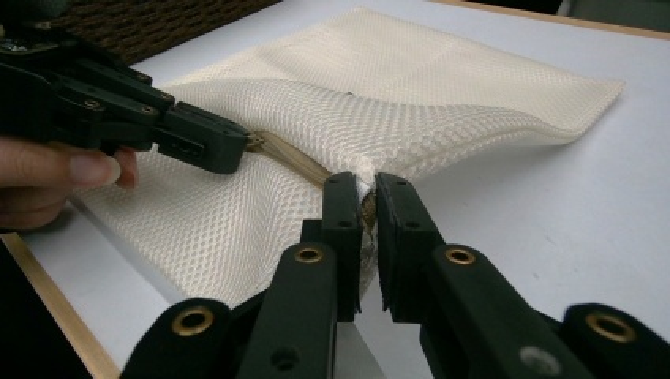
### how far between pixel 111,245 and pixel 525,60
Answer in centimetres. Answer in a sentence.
Pixel 525,60 lies at a distance from pixel 111,245 of about 36.7 cm.

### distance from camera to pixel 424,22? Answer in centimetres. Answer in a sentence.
Pixel 424,22 lies at roughly 40.6 cm from the camera.

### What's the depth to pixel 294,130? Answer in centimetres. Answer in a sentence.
In this image, the depth of pixel 294,130 is roughly 16.2 cm.

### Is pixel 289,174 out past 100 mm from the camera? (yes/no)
yes

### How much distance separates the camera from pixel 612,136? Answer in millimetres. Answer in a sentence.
The distance from the camera to pixel 612,136 is 246 mm.

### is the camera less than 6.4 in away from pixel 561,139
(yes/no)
no

